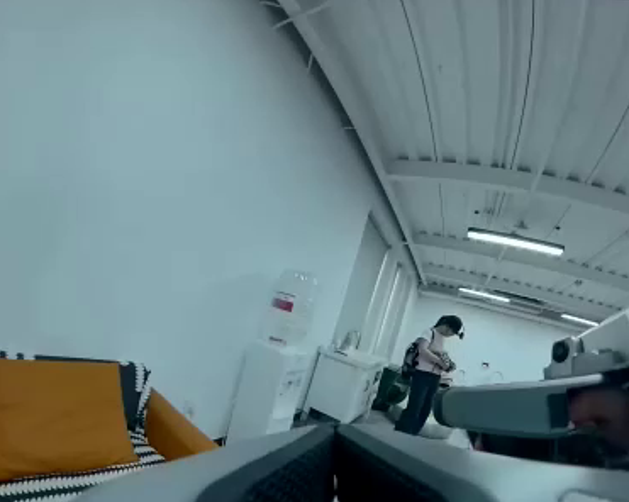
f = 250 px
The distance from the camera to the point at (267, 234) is 159.0 cm.
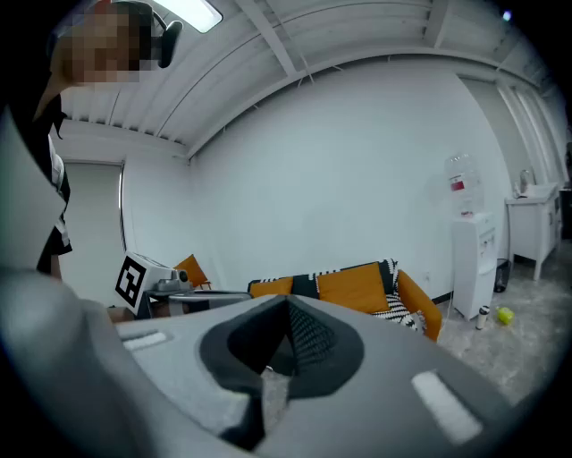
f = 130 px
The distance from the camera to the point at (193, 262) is 147.2 cm.
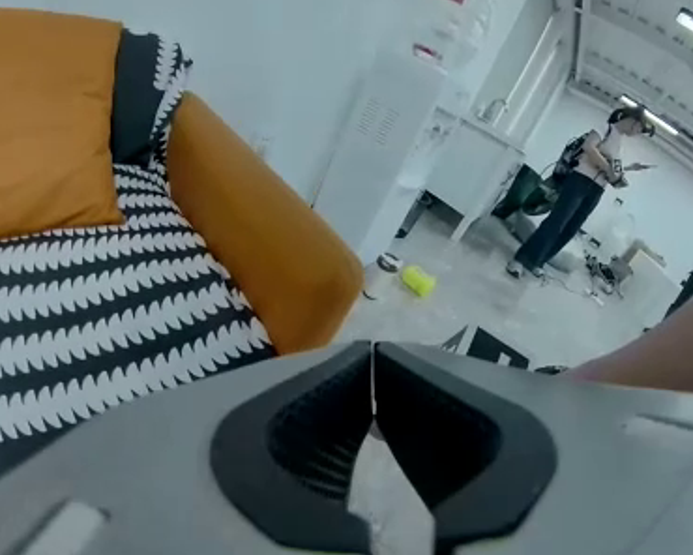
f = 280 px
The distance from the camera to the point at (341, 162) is 96.2 cm.
